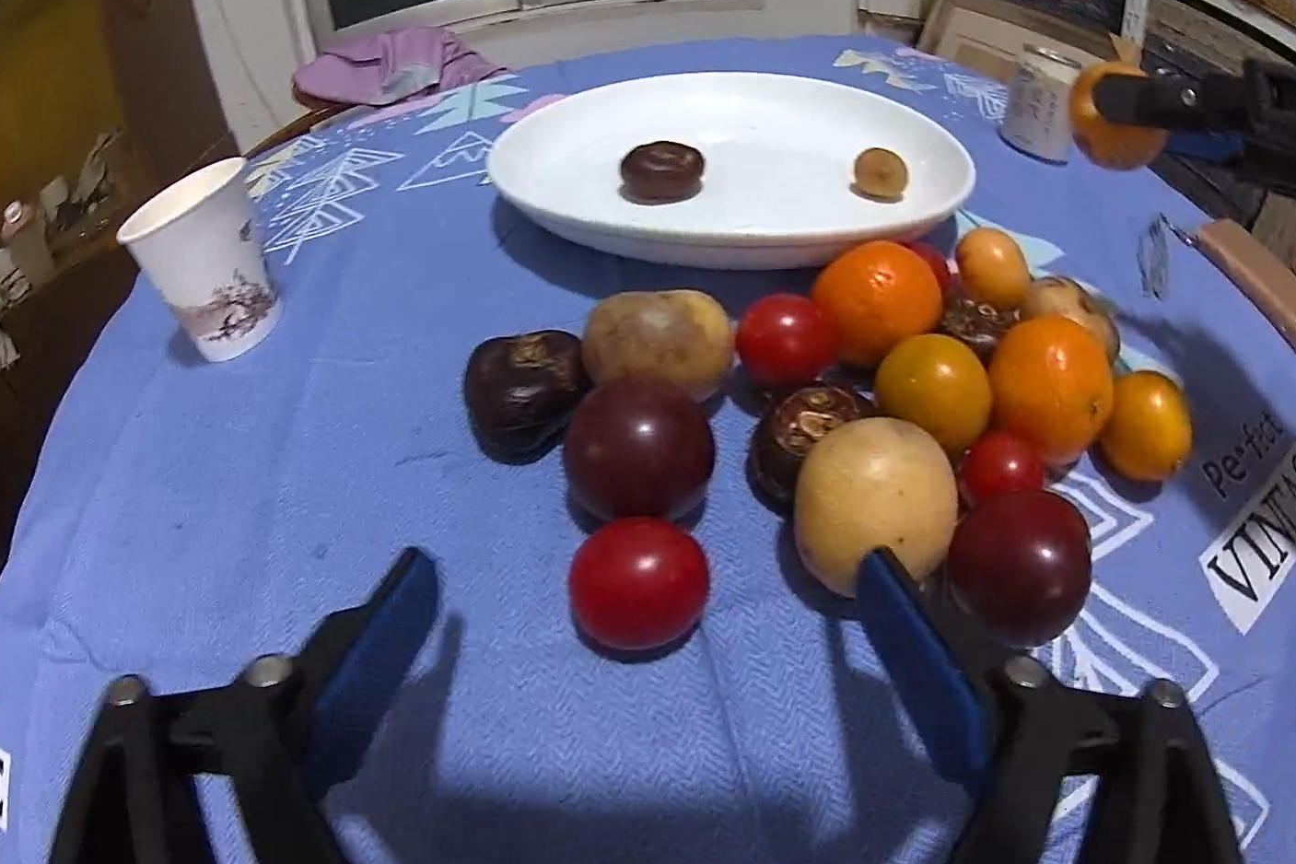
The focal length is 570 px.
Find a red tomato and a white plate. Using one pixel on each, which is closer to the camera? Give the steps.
Red tomato: at (641, 576), depth ≈ 11.8 cm
White plate: at (779, 143), depth ≈ 32.7 cm
Compare the depths: 11.8 < 32.7
Answer: red tomato
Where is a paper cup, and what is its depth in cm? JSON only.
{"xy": [191, 239], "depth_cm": 18.0}
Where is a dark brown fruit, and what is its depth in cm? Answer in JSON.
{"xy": [528, 384], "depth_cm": 17.0}
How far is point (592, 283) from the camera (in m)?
0.236
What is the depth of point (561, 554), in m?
0.150
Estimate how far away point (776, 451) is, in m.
0.149
